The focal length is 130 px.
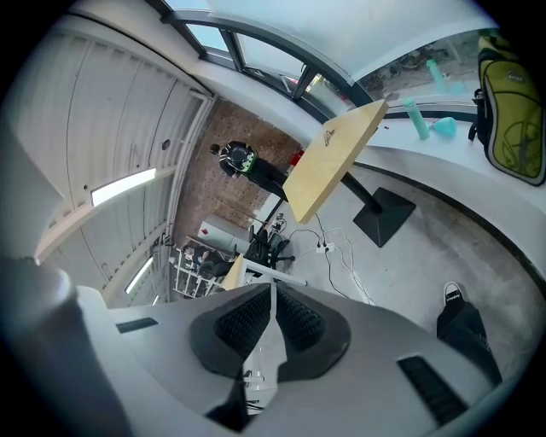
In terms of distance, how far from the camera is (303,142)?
2414mm

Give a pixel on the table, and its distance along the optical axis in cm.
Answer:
(333, 163), 47.4 cm

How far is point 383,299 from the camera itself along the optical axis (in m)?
0.59

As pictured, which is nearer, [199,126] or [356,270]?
[356,270]

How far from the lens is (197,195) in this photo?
3251mm

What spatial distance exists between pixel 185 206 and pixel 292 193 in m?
3.81

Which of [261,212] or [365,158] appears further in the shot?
[261,212]

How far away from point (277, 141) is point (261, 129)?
45.8cm

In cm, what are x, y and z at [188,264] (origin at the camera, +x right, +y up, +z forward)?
(-290.7, -155.1, 379.0)

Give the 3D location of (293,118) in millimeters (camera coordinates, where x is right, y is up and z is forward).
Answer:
(274, 1425, 1554)

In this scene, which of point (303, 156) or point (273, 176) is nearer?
point (303, 156)

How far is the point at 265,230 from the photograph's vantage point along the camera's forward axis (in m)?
1.87

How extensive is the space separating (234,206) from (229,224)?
1.742 feet

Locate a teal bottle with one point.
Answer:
(415, 119)

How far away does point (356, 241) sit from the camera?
1000 mm

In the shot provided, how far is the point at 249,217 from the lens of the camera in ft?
12.02

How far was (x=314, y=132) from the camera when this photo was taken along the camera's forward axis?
1.66 metres

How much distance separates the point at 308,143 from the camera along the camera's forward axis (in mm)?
2188

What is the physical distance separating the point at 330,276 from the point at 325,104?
2.11 m
